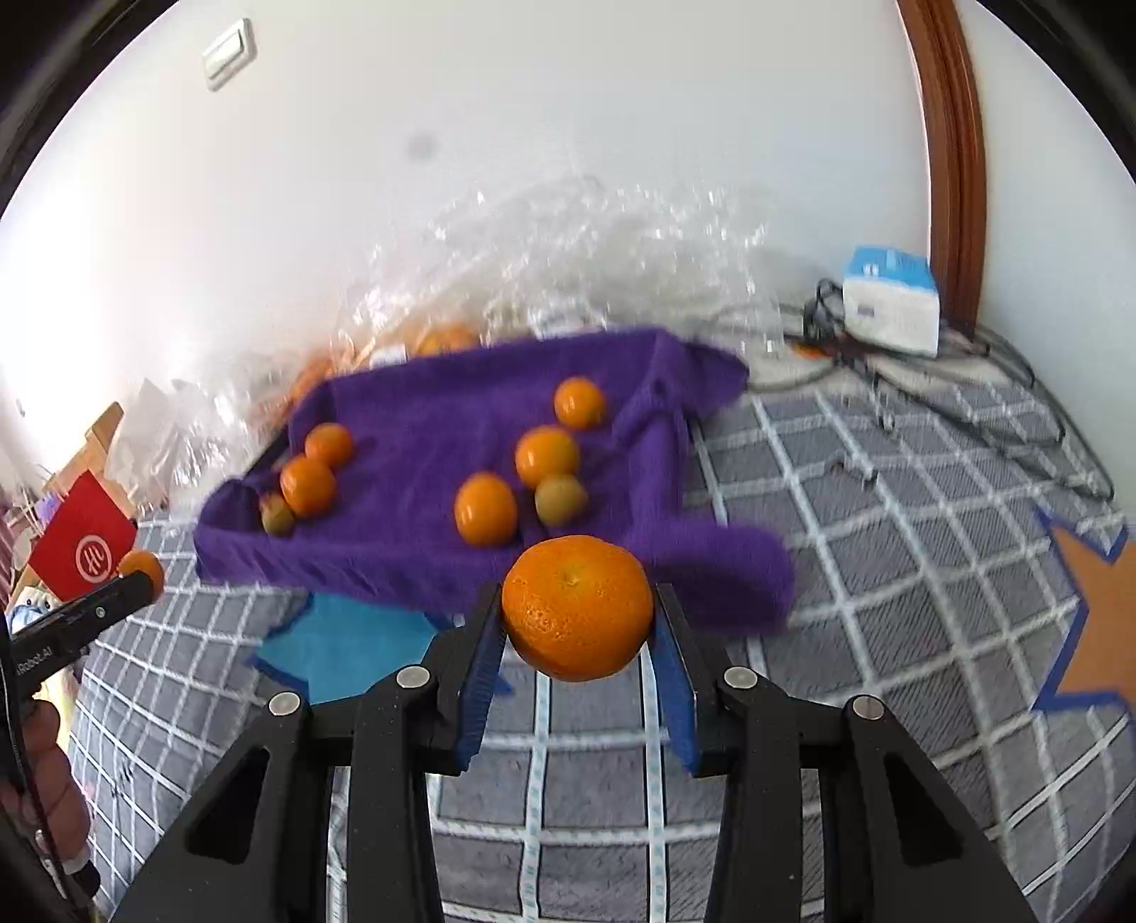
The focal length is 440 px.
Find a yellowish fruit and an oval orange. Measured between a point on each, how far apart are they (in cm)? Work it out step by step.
Yellowish fruit: pixel (561, 498), depth ≈ 20.9 cm
Oval orange: pixel (577, 601), depth ≈ 10.0 cm
Gap in the image plane ≈ 2.2 cm
Depth gap = 20.9 - 10.0 = 10.9 cm
Straight-line distance = sqrt(gap in the image plane^2 + depth gap^2) = sqrt(2.2^2 + 10.9^2) = 11.1 cm
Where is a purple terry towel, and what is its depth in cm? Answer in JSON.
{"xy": [427, 424], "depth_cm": 32.2}
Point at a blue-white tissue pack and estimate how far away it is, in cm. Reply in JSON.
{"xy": [889, 286], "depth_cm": 25.7}
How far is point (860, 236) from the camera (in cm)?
35.9
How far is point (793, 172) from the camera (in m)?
0.329
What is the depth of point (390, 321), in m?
0.405
